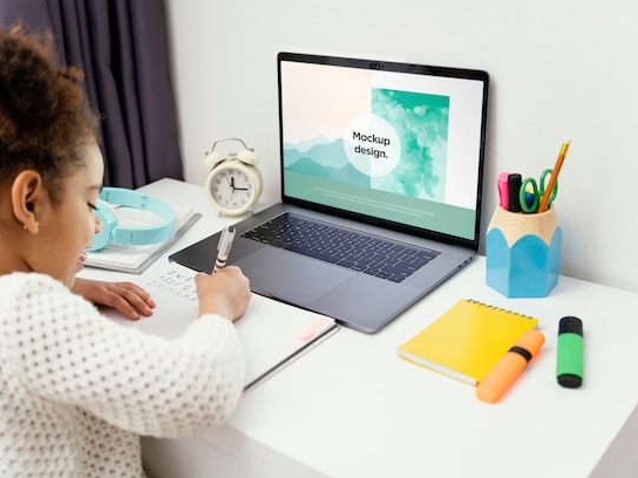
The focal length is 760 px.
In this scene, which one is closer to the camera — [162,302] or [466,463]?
[466,463]

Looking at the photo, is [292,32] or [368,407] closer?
[368,407]

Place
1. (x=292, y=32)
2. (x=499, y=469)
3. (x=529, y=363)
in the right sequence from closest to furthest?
1. (x=499, y=469)
2. (x=529, y=363)
3. (x=292, y=32)

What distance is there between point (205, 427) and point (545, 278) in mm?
510

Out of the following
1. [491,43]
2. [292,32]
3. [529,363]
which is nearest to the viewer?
[529,363]

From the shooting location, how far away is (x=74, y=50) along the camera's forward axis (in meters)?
1.35

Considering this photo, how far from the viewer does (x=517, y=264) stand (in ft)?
3.34

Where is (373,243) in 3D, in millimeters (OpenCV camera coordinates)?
(86, 6, 1196)

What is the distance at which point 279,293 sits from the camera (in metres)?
1.05

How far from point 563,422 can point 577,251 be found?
38 centimetres

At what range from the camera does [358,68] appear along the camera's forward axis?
120cm

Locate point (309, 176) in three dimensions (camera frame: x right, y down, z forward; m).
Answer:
(-0.02, -0.11, 1.32)

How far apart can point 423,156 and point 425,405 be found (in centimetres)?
46

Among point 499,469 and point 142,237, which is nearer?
point 499,469

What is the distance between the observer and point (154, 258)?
1180mm

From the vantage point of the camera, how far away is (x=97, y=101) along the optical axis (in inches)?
56.9

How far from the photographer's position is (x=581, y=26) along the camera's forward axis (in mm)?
1000

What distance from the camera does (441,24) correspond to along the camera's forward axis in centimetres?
112

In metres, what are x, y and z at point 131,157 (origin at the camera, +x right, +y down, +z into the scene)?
(-0.37, -0.16, 1.52)

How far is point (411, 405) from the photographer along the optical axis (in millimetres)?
811

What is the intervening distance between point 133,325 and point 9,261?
221 mm

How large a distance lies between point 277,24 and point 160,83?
12.6 inches

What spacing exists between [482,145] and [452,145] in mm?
47
